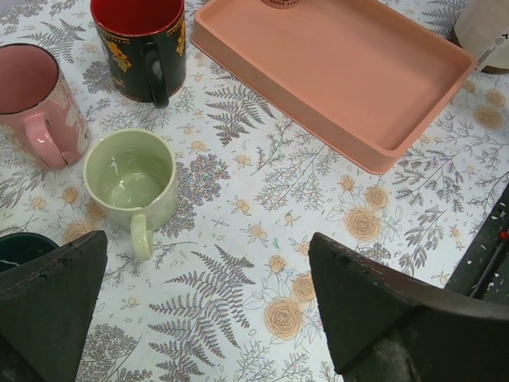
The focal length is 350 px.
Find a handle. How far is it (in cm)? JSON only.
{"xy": [150, 50], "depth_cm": 36.7}
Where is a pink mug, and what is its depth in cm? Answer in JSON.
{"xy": [18, 91], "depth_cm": 36.2}
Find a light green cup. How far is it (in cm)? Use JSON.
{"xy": [129, 166], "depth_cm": 39.1}
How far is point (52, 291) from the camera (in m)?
0.099
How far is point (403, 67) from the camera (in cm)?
48.5
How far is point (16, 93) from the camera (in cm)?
36.1
